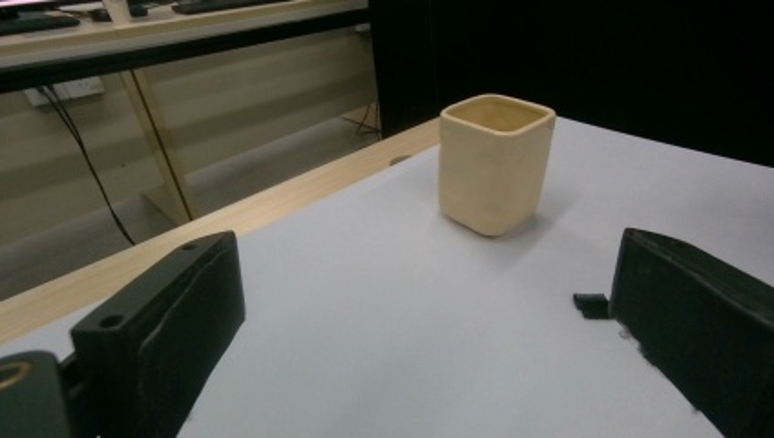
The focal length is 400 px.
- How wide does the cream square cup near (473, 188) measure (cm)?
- Approx. 9.7 cm
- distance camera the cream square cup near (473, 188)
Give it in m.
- Approx. 0.356 m
